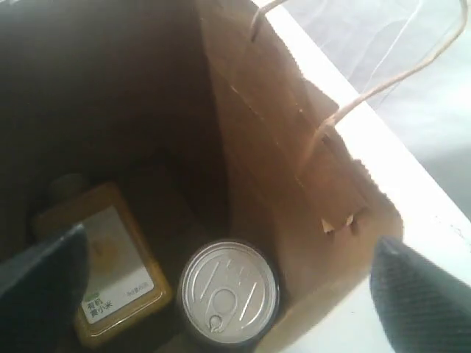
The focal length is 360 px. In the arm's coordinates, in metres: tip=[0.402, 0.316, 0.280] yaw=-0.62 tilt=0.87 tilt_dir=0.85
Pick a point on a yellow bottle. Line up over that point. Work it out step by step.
Yellow bottle: at (133, 290)
Where the gripper would land: (192, 327)
Error right in the picture ≈ -0.051 m
Error up in the picture ≈ 0.020 m
Picture right, in the arm's axes = (cos(yaw), sin(yaw)) = (cos(-0.62), sin(-0.62)) = (0.814, -0.581)
Picture up, in the arm's axes = (-sin(yaw), cos(yaw)) = (0.581, 0.814)
Move = error right * picture right + error up * picture up = -0.051 * (0.814, -0.581) + 0.020 * (0.581, 0.814) = (-0.030, 0.046) m
Goal = tip + move = (0.402, 0.316) + (-0.030, 0.046) = (0.372, 0.362) m
Distance to move = sqrt((-0.030)^2 + 0.046^2) = 0.055 m
Lined up to begin with (within 0.02 m)? 0.055 >= 0.02, so no
